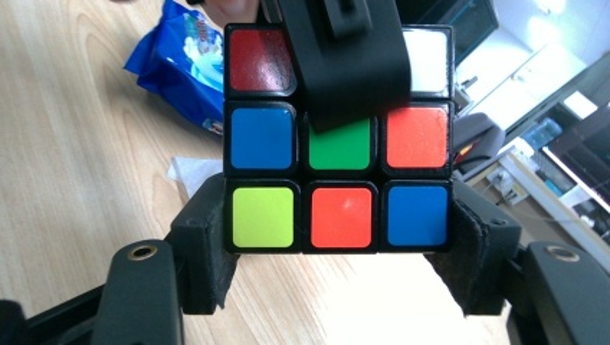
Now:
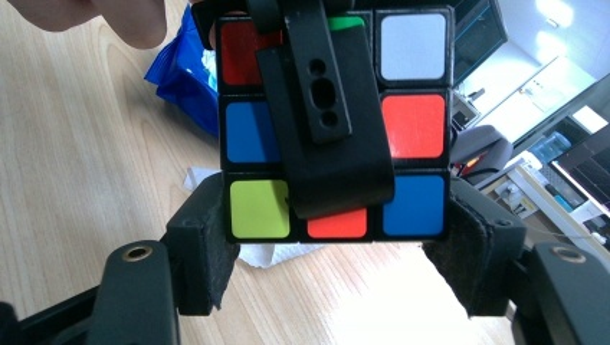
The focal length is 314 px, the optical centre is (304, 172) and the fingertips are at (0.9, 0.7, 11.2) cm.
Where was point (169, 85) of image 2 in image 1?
[149, 75]
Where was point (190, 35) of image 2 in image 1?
[171, 23]
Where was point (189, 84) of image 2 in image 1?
[170, 73]
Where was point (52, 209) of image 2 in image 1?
[30, 199]
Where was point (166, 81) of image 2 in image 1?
[146, 70]
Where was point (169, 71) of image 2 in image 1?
[149, 60]
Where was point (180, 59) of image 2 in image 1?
[160, 48]
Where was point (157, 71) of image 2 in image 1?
[137, 60]
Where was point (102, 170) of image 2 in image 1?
[83, 160]
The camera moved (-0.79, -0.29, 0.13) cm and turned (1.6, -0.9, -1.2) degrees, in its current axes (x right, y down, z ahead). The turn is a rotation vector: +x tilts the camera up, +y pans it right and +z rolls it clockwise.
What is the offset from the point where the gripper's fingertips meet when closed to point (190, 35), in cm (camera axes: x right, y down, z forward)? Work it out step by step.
Match in image 1: (171, 23)
Lens distortion: small
Corrected for the turn = (171, 23) rotated by (-1.6, 0.9, 1.2) degrees = (181, 32)
Disparity in x = 181 - 190 = -9 px, too small to triangulate
Depth: about 24.8 cm
Right of the camera = (x - centre x) * depth / focal length = (190 - 304) * 24.8 / 314 = -9.0 cm
Down from the camera = (y - centre y) * depth / focal length = (35 - 172) * 24.8 / 314 = -10.8 cm
From the fingertips = (right, down, depth) - fingertips = (-9.0, -10.8, 24.8) - (0.9, 0.7, 11.2) = (-9.9, -11.5, 13.6) cm
Between the fingers? no
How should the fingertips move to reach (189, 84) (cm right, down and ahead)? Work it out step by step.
Match in image 1: (170, 73)
Lens distortion: small
Corrected for the turn = (170, 73) rotated by (-1.6, 0.9, 1.2) degrees = (179, 80)
Disparity in x = 179 - 189 = -10 px
Pixels from centre = 179 - 304 = -125 px
Depth = (focal length * move right - pixels from centre * move ahead) / disparity = (314 * (-0.79) - (-125) * 0.13) / (-10) = (-248.06 - (-16.25)) / (-10) = -231.81 / (-10) = 23.2 cm
Right of the camera = (x - centre x) * depth / focal length = (189 - 304) * 23.2 / 314 = -8.5 cm
Down from the camera = (y - centre y) * depth / focal length = (84 - 172) * 23.2 / 314 = -6.5 cm
From the fingertips = (right, down, depth) - fingertips = (-8.5, -6.5, 23.2) - (0.9, 0.7, 11.2) = (-9.4, -7.2, 12.0) cm
Between the fingers? no
